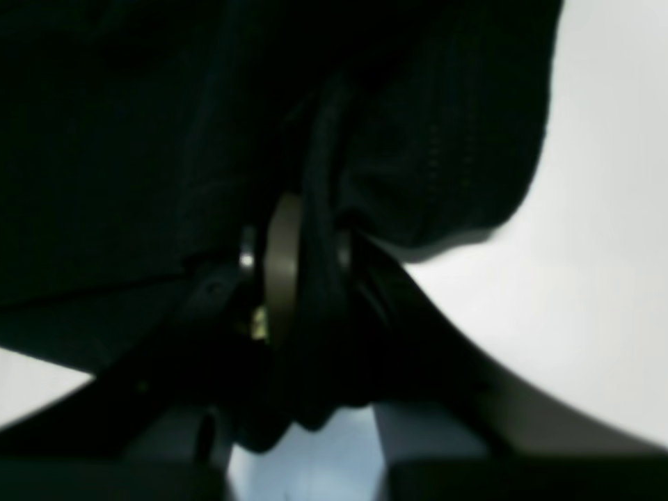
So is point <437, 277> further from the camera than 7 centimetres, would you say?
yes
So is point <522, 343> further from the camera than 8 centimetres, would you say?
yes
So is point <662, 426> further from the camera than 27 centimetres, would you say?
no
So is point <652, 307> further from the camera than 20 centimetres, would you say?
no
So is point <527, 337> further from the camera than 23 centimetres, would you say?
no
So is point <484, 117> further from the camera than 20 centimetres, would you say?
no
